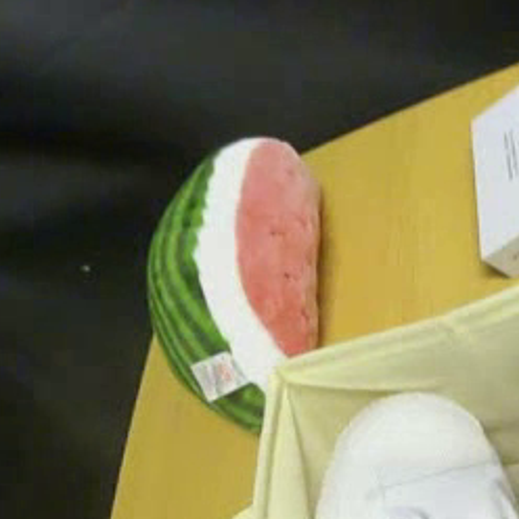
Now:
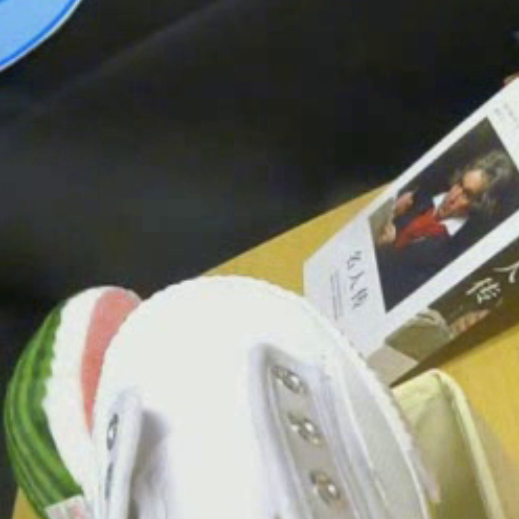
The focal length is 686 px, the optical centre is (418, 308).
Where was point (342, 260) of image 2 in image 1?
[517, 119]
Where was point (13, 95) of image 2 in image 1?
out of view
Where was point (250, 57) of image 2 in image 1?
out of view
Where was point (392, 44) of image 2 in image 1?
out of view
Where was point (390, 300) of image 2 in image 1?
out of view
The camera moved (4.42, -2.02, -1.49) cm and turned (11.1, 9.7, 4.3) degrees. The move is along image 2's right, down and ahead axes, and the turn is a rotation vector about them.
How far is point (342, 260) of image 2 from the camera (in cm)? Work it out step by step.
Same point in image 1: (517, 119)
Lens distortion: too large to triangulate
Depth ≈ 56.6 cm
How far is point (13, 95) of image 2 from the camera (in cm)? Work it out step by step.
Same point in image 1: out of view, so can't triangulate
Depth ≈ 61.5 cm
